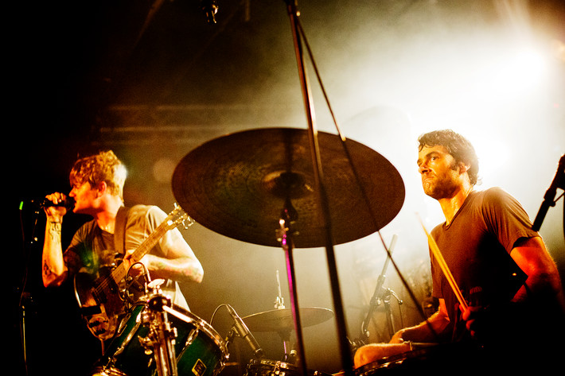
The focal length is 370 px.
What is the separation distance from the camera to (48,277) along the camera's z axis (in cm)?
382

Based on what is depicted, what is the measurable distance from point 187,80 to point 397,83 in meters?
2.95

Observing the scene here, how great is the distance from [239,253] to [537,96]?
13.3 feet

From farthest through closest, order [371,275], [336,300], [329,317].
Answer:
[371,275]
[329,317]
[336,300]

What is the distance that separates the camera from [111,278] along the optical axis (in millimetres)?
3295

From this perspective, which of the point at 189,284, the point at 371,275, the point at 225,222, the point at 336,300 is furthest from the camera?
the point at 371,275

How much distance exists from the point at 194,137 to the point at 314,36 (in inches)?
86.7

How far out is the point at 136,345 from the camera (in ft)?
7.86

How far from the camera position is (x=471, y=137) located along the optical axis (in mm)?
4512

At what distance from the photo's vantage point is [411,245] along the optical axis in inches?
207

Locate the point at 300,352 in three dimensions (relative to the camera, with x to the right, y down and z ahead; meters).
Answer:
(0.06, 0.55, 1.22)

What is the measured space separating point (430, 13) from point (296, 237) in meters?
3.87

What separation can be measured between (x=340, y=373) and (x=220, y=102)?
4442 mm

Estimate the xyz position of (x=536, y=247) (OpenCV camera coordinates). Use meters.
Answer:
(1.31, 0.31, 1.89)

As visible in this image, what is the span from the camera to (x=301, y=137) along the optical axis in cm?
144

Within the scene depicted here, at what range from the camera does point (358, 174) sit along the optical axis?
1598 millimetres

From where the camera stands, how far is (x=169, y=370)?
203cm

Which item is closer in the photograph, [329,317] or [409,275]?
[329,317]

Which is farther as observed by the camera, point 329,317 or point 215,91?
point 215,91

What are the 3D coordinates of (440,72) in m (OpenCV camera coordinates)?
(2.01, -1.47, 4.67)

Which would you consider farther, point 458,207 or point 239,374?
point 239,374

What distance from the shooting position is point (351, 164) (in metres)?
1.47

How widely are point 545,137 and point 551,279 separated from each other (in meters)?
2.82
